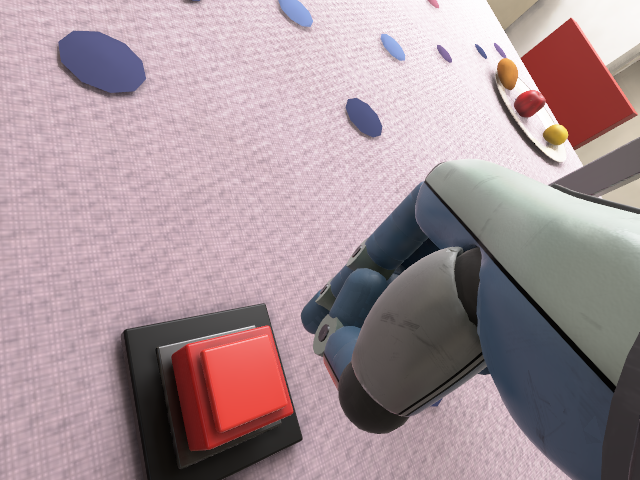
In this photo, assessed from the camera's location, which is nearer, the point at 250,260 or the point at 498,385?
the point at 498,385

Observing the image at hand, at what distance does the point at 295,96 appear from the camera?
17.42 inches

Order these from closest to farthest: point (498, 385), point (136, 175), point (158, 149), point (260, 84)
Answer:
point (498, 385) < point (136, 175) < point (158, 149) < point (260, 84)

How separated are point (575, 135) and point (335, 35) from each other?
51.38 inches

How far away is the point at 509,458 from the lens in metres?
0.39

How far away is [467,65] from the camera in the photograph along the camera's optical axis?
0.85 m

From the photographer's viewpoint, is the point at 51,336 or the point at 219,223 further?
the point at 219,223

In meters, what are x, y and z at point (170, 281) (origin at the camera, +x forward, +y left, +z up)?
(0.269, 0.105, -0.029)

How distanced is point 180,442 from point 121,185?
0.18 m

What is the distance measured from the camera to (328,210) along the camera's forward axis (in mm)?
393

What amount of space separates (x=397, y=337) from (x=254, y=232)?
0.26 metres

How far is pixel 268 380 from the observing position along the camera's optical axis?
22.7 centimetres

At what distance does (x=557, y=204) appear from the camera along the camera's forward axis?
0.07m

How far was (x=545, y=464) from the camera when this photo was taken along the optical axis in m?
0.42

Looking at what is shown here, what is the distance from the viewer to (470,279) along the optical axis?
2.88 inches

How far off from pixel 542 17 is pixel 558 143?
2.56m

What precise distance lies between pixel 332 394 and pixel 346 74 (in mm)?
417

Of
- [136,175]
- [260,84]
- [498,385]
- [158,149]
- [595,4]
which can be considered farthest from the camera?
[595,4]

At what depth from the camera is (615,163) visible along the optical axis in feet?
0.93

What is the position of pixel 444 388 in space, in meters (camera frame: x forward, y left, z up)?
(0.080, -0.026, -0.031)

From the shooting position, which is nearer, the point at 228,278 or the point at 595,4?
the point at 228,278

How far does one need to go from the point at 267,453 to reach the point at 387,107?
1.545 ft

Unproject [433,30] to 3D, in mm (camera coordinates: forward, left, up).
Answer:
(819, -241, 446)
